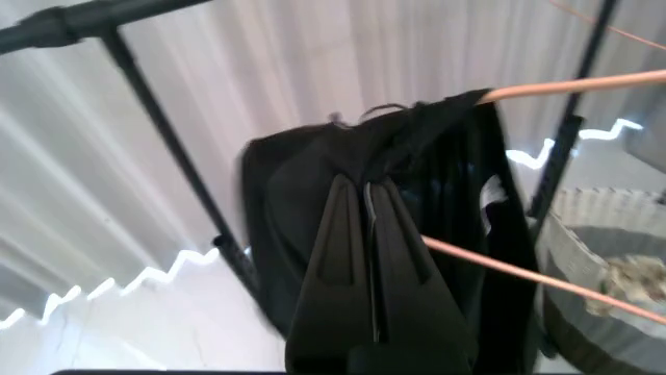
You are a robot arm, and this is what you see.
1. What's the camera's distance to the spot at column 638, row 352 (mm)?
794
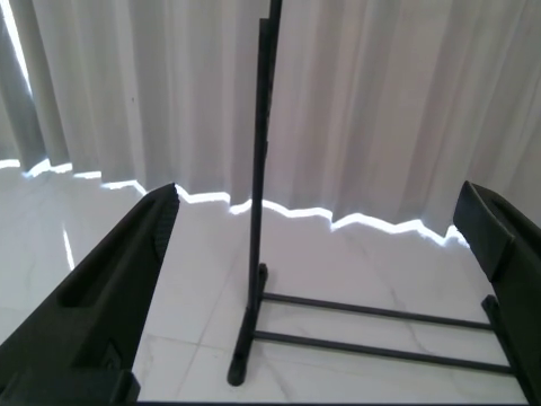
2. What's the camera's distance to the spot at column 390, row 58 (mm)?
1218
